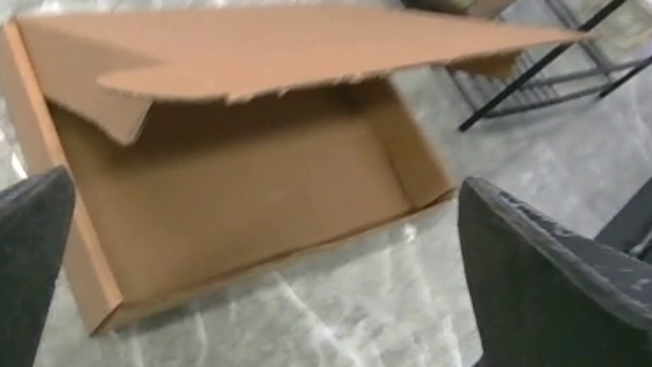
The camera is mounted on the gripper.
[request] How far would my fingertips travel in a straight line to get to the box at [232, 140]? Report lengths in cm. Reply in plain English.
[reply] Roughly 20.0cm.
